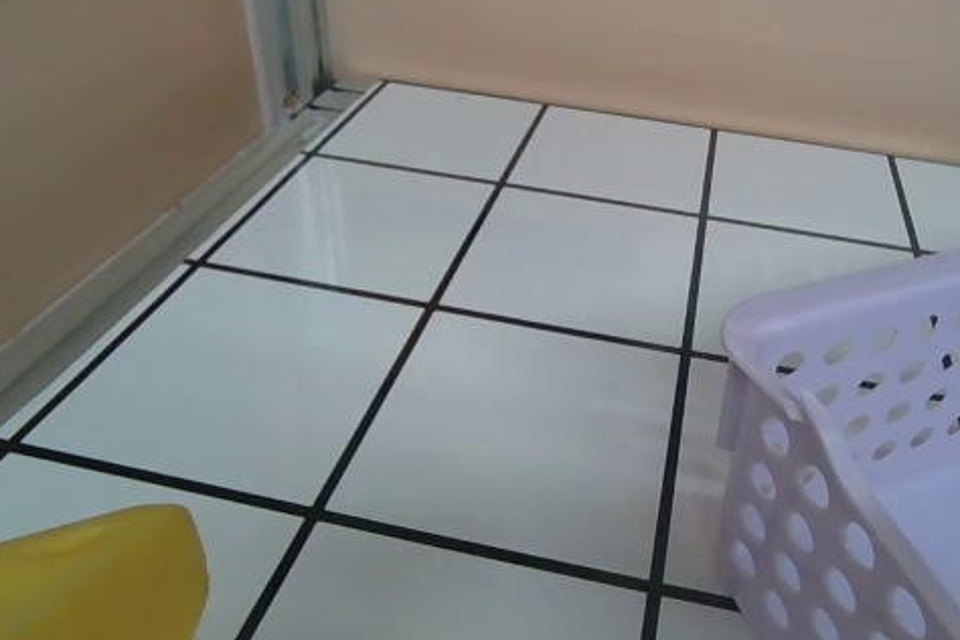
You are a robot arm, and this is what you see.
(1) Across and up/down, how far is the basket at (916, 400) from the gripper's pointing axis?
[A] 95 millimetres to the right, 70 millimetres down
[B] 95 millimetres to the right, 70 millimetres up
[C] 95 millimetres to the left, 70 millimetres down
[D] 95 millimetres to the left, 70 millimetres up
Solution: A
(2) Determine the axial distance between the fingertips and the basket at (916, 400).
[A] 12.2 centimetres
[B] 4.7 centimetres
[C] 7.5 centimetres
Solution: A
